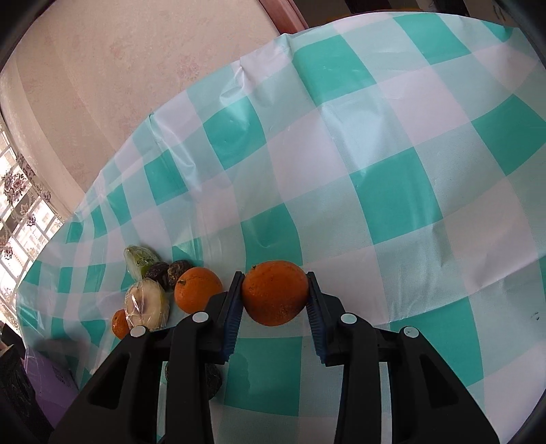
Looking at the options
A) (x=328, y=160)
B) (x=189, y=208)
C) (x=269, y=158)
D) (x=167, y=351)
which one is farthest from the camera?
(x=189, y=208)

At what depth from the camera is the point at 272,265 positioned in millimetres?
106

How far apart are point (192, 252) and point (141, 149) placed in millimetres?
149

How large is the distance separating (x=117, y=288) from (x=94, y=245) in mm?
131

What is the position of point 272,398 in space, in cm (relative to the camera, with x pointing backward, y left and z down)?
(-10.1, 0.1, 10.9)

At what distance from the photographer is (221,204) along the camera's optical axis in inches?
8.47

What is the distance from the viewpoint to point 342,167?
147 mm

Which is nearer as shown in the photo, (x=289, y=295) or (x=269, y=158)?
(x=289, y=295)

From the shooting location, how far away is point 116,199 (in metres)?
0.256

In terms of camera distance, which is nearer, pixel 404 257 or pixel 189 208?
pixel 404 257

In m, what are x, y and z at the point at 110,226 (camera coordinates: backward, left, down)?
(-0.287, 0.287, 0.000)

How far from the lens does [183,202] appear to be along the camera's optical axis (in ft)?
0.764

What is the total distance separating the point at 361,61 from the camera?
11.6cm

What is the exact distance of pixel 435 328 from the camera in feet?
0.277

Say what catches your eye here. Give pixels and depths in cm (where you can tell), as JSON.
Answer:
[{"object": "orange", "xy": [275, 292], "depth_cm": 9.5}, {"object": "purple box", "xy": [51, 379]}, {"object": "checked tabletop", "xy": [392, 191], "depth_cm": 13.2}]

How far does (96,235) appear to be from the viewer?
0.303 meters

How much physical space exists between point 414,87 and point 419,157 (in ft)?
0.187
